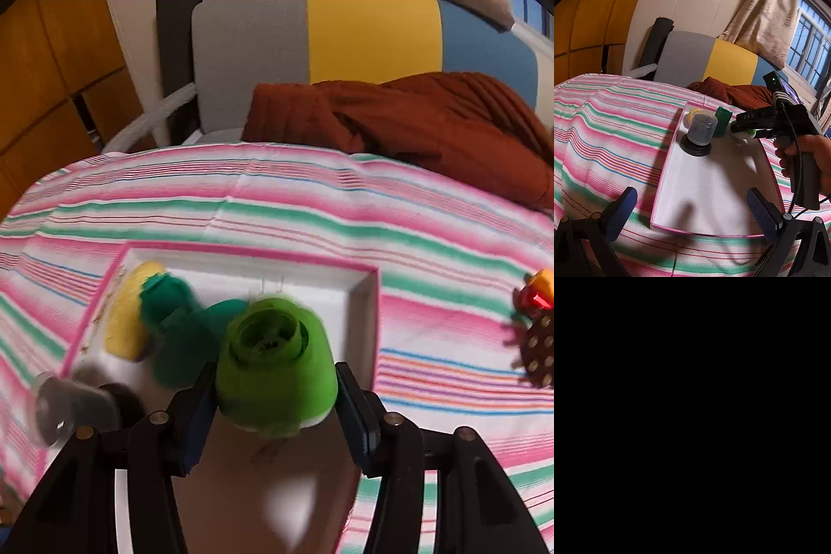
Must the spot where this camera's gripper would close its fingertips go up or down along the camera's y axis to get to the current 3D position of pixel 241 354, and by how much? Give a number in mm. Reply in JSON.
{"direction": "up", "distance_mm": 19}

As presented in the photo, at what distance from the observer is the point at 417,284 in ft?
0.55

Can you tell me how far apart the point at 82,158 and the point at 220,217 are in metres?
0.99

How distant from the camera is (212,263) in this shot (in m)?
0.17

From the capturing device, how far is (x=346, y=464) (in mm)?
103

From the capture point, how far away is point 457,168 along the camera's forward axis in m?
0.22

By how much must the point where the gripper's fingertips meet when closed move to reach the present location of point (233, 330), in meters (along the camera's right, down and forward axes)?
(-0.017, -0.026, -0.028)

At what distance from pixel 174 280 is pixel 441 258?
189 millimetres

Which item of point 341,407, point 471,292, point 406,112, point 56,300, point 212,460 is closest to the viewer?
point 341,407

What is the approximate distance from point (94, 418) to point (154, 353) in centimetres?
6.4

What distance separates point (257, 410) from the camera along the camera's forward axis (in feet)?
0.28

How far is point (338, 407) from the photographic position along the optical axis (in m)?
0.09

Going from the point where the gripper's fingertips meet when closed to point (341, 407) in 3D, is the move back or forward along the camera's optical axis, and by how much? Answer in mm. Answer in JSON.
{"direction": "back", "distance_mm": 37}

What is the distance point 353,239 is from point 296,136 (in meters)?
0.17

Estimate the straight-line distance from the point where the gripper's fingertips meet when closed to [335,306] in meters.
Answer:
0.06

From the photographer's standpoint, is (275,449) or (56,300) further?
(56,300)

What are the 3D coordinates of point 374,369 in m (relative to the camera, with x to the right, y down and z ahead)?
(0.045, 0.042, 0.110)

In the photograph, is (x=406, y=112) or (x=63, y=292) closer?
(x=63, y=292)

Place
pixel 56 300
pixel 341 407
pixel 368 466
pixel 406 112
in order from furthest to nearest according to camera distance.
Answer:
pixel 406 112
pixel 56 300
pixel 341 407
pixel 368 466

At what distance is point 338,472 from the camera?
0.10 meters

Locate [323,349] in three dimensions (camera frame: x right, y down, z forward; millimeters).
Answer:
(18, 27, 94)

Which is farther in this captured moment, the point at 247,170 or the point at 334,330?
the point at 247,170

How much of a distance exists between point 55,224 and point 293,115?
14.50 inches

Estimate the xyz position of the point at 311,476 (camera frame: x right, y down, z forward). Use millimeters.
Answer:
(19, 102, 106)

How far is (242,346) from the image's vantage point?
94 mm

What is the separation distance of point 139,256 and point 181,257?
0.04 meters

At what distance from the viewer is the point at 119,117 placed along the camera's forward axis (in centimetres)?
86.6
